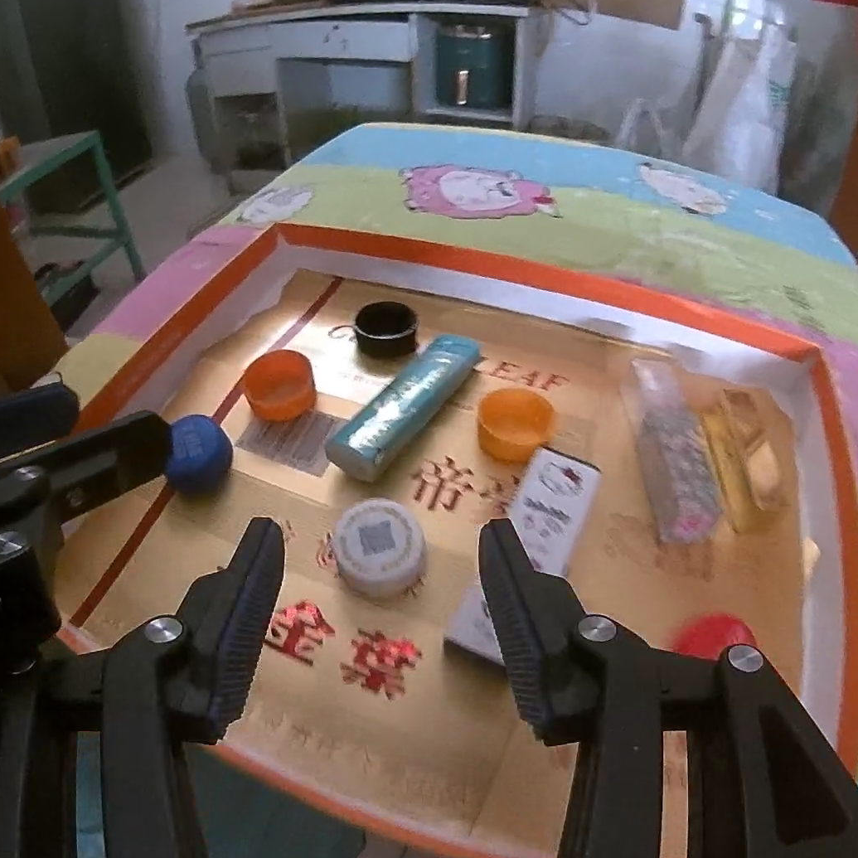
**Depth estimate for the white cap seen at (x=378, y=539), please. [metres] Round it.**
0.16 metres

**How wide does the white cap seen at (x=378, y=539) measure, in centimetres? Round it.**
3 centimetres

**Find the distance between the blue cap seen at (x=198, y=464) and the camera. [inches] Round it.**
7 inches

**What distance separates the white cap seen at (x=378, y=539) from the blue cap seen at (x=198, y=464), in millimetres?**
74 millimetres

